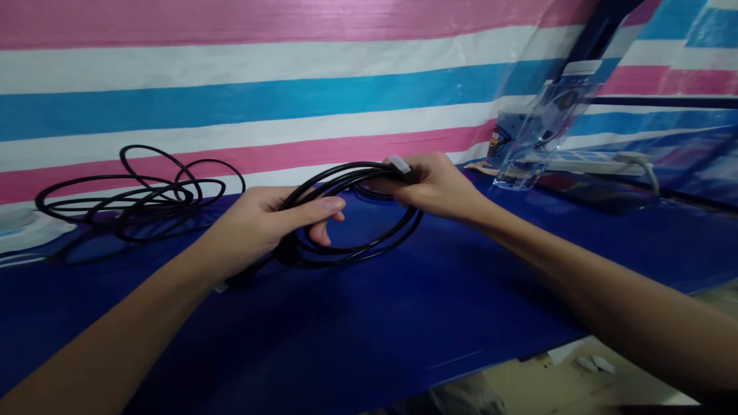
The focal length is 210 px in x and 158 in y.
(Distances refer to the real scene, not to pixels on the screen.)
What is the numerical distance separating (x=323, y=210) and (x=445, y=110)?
41.9 centimetres

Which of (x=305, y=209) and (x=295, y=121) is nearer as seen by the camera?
(x=305, y=209)

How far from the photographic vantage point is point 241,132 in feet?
1.206

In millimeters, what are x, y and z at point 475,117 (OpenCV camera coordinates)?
(220, -247, 438)

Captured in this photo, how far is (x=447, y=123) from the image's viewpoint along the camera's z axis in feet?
1.395

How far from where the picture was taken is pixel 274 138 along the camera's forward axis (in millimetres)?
375

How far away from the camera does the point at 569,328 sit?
0.592 ft

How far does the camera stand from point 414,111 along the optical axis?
40.4 centimetres

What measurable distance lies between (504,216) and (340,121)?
34.7 centimetres

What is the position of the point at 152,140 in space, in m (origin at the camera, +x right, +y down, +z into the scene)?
(-0.396, -0.161, 0.350)

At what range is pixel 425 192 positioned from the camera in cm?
16.8

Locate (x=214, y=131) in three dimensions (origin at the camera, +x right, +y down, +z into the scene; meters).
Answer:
(-0.286, -0.187, 0.361)

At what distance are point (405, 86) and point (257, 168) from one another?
34.9cm

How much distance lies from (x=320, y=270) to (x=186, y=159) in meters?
0.392

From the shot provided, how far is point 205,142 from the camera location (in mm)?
364

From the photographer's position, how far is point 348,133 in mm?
390

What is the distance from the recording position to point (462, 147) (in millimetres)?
503

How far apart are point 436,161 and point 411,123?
30.2 cm

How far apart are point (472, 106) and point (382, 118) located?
0.621 ft
